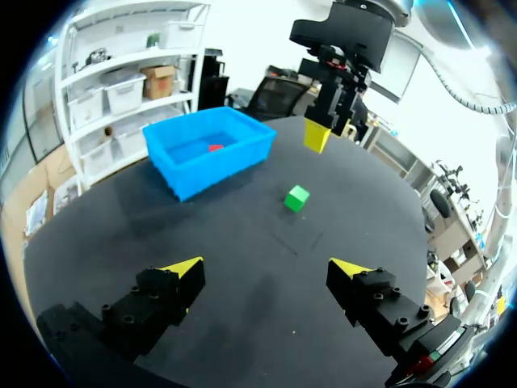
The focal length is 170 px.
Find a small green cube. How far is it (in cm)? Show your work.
Location: (299, 196)
Opposite edges: (290, 208), (303, 188)
Apparent span = √((303 − 290)² + (208 − 188)²) = 24 px
Actual span ≈ 4.1 cm
Depth = focal length × actual span / apparent span = 170 × 4.1 / 24 = 29.0 cm
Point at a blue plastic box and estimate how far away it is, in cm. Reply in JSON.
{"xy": [180, 141], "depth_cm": 33.6}
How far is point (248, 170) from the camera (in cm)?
34.4
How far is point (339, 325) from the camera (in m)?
0.170
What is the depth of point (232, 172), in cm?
31.4
